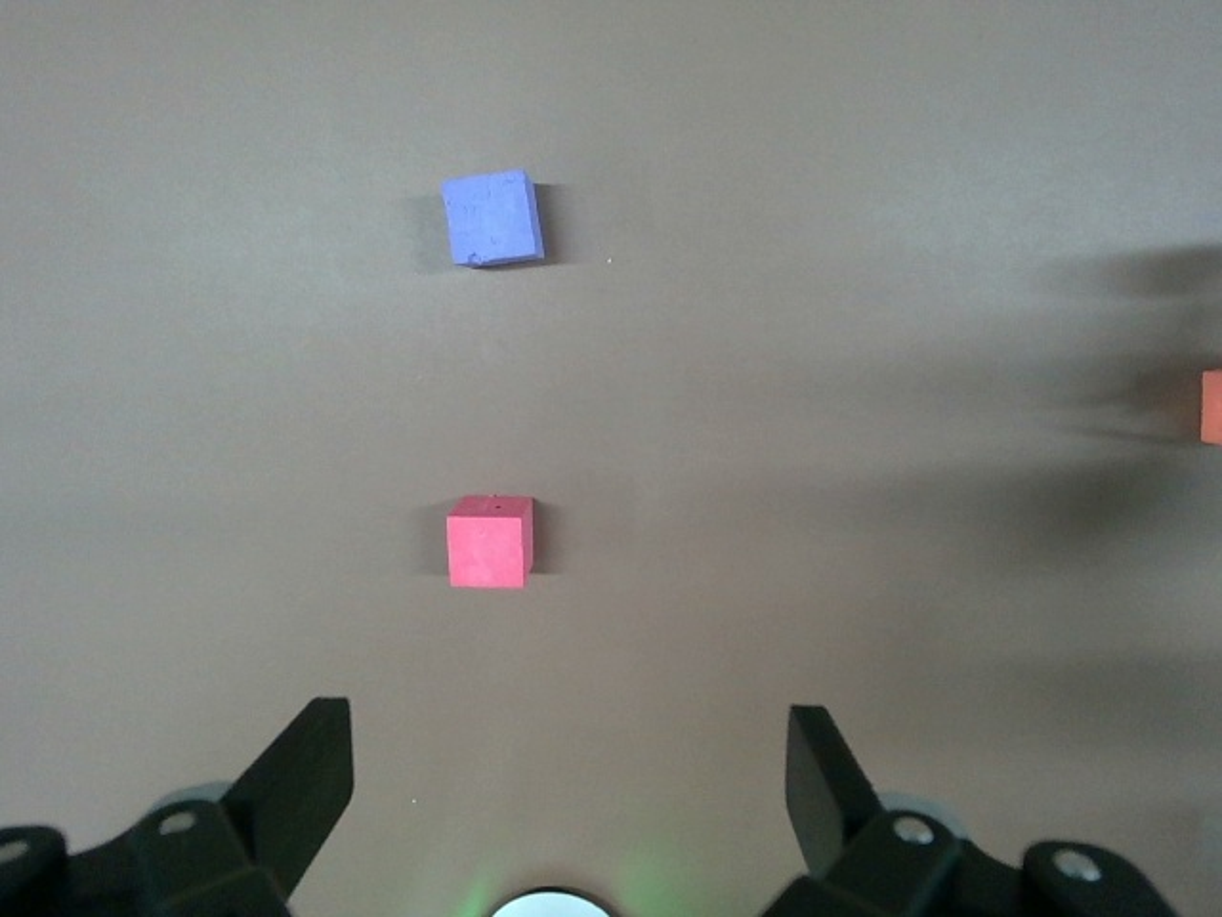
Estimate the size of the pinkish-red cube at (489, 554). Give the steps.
Physical span ≈ 7.7 cm
Edge pixels: (489, 495), (489, 587)
Span in the image = 587 - 495 = 92 px
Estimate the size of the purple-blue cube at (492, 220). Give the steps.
Physical span ≈ 6.3 cm
Edge pixels: (486, 173), (499, 264)
Span in the image = √((499 - 486)² + (264 - 173)²) = 92 px
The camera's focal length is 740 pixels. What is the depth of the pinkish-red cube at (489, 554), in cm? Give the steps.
Depth = focal length × physical span / span in the image = 740 × 7.7 / 92 = 61.9 cm
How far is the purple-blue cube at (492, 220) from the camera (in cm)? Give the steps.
Depth = focal length × physical span / span in the image = 740 × 6.3 / 92 = 50.7 cm
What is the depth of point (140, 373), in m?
0.615
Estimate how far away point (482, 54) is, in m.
0.556
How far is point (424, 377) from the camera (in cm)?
61.2
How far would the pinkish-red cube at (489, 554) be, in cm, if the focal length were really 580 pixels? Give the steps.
Depth = focal length × physical span / span in the image = 580 × 7.7 / 92 = 48.5 cm
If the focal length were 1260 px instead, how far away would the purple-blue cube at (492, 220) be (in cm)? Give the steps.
Depth = focal length × physical span / span in the image = 1260 × 6.3 / 92 = 86.3 cm
